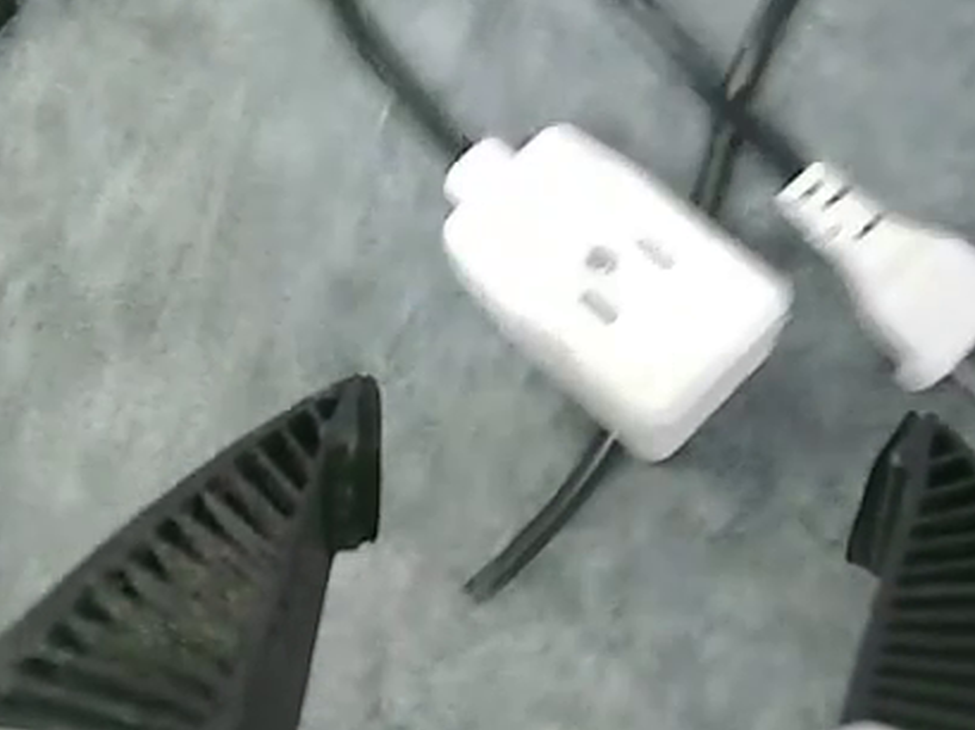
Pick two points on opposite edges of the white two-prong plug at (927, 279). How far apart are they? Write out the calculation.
Real size ≈ 2.2 cm
Edge pixels: (889, 354), (951, 233)
Apparent size = √((951 − 889)² + (354 − 233)²) = 136 px
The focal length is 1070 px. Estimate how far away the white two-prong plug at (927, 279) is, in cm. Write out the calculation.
Distance from the camera = focal length × real size ÷ apparent size = 1070 × 2.2 ÷ 136 = 17.3 cm
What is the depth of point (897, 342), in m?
0.177
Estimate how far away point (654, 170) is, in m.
0.194
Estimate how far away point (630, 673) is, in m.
0.174
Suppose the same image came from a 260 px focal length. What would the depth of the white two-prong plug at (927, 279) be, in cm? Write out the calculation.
Distance from the camera = focal length × real size ÷ apparent size = 260 × 2.2 ÷ 136 = 4.2 cm
